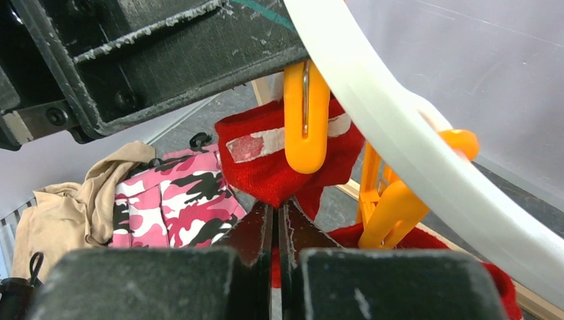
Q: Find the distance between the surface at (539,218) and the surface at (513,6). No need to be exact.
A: about 334 mm
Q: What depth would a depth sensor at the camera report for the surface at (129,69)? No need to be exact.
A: about 101 mm
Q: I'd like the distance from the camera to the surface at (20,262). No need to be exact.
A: about 593 mm
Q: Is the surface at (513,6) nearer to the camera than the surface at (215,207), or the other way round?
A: the surface at (513,6)
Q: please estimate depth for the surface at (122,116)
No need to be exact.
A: about 101 mm
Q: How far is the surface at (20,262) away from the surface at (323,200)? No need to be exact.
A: about 604 mm
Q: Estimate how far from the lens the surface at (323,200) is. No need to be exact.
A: about 579 mm
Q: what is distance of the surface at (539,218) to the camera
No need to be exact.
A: about 497 mm
